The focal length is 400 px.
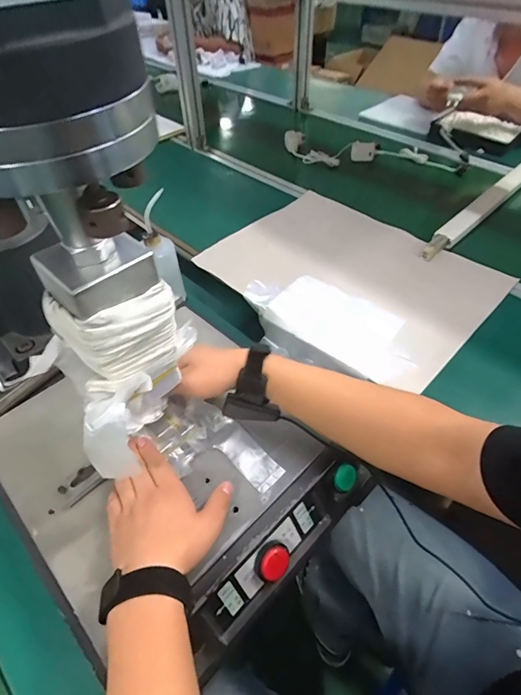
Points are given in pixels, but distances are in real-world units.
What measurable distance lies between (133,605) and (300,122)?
158.0 cm

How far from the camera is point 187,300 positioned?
0.851m

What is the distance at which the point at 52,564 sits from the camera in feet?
1.401

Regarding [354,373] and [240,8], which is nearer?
[354,373]

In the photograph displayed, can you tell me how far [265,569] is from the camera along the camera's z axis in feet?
1.475

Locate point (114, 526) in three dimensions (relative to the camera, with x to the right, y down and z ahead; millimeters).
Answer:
(-152, 186, 417)

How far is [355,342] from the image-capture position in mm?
624

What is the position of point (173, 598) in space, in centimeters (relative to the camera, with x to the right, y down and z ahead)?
(-7.1, 20.3, 32.4)

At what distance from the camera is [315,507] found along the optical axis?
1.654 ft

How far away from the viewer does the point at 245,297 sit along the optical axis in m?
0.727

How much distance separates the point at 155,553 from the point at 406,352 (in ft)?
1.434

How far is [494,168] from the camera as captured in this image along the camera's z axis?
1013 millimetres

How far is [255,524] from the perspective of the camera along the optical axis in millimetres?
453

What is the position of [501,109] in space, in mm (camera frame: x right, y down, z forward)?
(616, -608, 1025)

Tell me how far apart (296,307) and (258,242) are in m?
0.212

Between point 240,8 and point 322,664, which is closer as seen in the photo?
point 322,664

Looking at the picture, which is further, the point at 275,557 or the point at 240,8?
the point at 240,8

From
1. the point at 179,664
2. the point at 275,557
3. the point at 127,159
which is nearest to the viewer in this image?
the point at 127,159

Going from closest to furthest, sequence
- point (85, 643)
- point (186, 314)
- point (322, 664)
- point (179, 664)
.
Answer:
point (179, 664) → point (85, 643) → point (186, 314) → point (322, 664)

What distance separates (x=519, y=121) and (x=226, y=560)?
1.230m

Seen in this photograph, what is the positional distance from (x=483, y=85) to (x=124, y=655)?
4.286ft

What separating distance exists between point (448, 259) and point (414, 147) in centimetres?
54.6

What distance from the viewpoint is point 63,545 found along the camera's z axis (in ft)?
1.451
